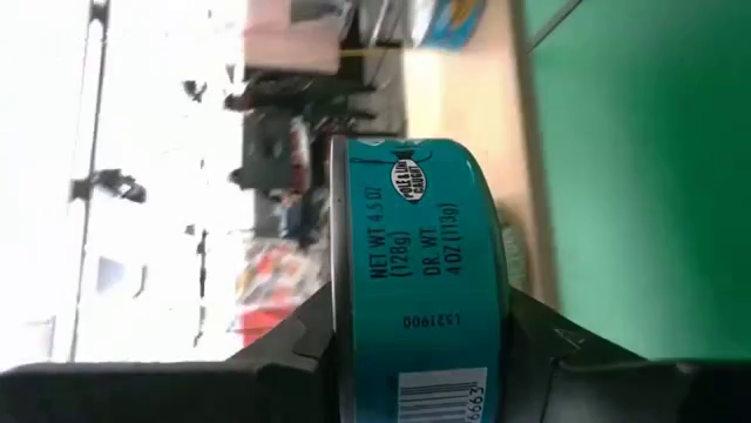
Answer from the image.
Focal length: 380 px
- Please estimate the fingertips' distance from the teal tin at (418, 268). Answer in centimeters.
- 3.6 centimeters
